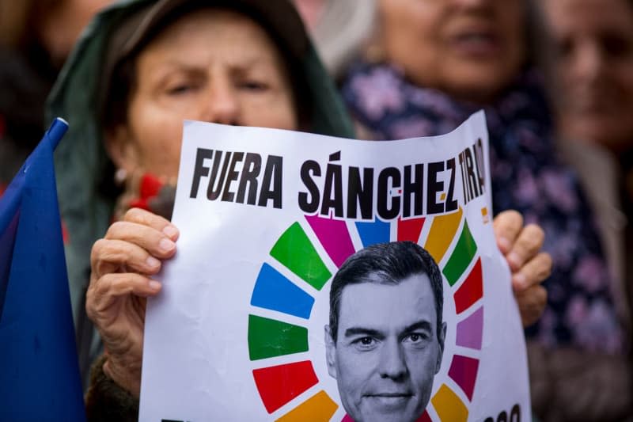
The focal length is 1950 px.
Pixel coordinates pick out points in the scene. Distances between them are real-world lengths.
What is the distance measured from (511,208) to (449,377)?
2819 millimetres

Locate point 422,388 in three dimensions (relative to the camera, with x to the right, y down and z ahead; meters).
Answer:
(0.14, 0.24, 2.64)

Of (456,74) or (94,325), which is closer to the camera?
(94,325)

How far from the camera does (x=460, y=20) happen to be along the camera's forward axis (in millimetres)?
5371

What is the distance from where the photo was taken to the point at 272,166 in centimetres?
271

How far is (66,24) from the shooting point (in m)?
5.31

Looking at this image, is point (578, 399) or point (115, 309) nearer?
point (115, 309)

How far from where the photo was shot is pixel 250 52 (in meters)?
3.68

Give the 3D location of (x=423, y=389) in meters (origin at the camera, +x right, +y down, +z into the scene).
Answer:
(0.15, 0.24, 2.64)

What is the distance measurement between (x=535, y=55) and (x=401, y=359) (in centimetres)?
341

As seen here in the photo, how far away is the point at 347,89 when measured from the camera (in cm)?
568

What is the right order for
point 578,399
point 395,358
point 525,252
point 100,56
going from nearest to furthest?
1. point 395,358
2. point 525,252
3. point 100,56
4. point 578,399

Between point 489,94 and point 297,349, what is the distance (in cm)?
305

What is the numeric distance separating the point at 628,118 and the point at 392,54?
1180 mm

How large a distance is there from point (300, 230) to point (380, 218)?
0.37 ft

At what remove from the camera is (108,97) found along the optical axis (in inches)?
154

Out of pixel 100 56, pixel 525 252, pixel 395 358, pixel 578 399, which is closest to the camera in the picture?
pixel 395 358

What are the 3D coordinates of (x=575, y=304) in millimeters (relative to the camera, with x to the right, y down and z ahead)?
(728, 262, 5488)

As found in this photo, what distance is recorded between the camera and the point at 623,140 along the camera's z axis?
21.6 feet

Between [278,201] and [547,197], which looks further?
[547,197]

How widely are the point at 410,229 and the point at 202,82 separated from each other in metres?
1.05

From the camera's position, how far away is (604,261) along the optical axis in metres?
5.75

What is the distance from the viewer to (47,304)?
2.76m
